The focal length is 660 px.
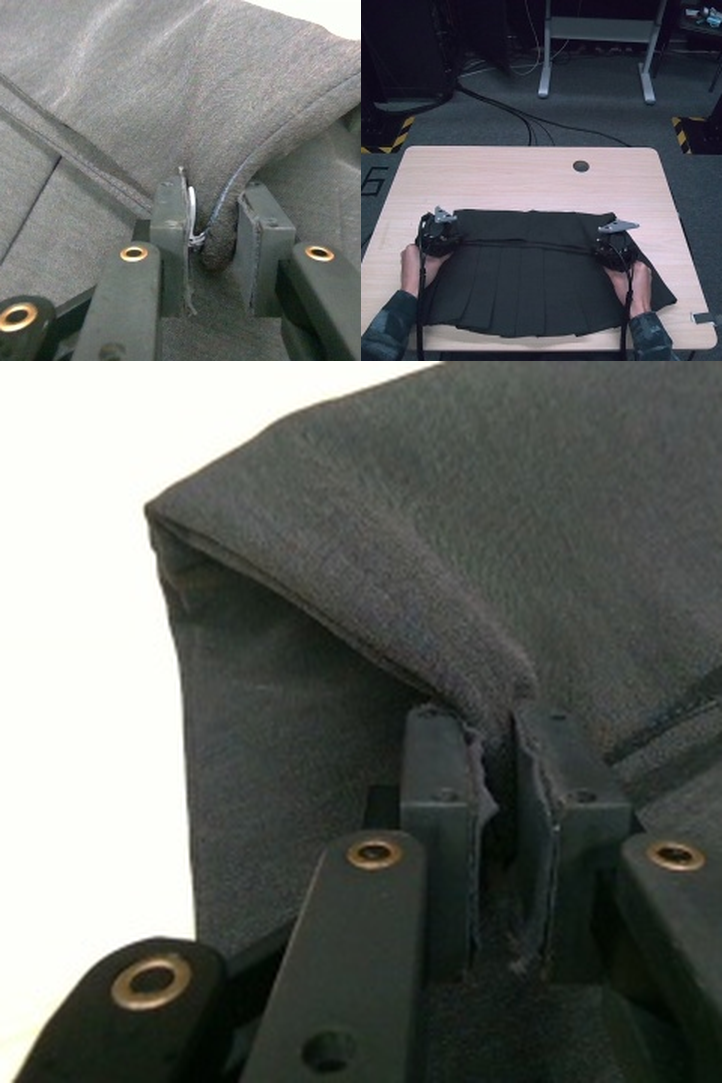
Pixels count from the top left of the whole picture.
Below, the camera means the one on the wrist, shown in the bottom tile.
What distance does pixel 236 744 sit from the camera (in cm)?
14.7

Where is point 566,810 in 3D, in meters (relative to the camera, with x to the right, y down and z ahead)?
(0.025, 0.011, 0.077)

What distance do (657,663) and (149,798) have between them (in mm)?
115

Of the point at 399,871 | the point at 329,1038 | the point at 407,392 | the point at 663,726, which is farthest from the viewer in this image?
the point at 407,392

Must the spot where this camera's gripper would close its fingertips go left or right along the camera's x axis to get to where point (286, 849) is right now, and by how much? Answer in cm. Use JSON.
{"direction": "left", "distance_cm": 3.6}

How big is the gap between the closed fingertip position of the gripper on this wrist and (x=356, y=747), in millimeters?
37

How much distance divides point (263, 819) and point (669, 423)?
0.144m

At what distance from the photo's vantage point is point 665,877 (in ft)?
0.216

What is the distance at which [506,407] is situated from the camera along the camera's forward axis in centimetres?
16.8

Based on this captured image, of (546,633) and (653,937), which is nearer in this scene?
(653,937)

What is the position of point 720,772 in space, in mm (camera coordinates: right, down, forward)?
(69, 10, 119)

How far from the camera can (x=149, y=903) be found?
5.39 inches

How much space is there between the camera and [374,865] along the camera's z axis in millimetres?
72

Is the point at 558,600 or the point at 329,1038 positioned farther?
the point at 558,600

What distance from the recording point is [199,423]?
0.203 meters

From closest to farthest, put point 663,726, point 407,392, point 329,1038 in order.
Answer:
1. point 329,1038
2. point 663,726
3. point 407,392

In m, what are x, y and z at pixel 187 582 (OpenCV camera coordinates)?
(-0.042, -0.034, 0.166)

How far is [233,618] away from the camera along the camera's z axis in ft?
0.541

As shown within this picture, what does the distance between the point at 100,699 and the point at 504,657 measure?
0.339 feet

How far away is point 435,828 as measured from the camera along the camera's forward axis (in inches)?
3.21

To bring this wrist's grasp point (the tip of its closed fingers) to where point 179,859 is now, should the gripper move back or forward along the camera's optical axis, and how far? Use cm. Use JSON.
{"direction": "forward", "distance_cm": 2.9}

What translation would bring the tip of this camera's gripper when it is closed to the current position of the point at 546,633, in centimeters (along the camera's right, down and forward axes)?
(1.8, -2.7, 2.6)

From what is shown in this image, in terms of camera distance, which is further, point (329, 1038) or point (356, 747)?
point (356, 747)

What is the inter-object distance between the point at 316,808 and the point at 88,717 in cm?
7.1

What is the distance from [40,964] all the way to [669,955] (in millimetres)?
135

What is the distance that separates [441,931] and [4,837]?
119mm

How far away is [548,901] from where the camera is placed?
0.267ft
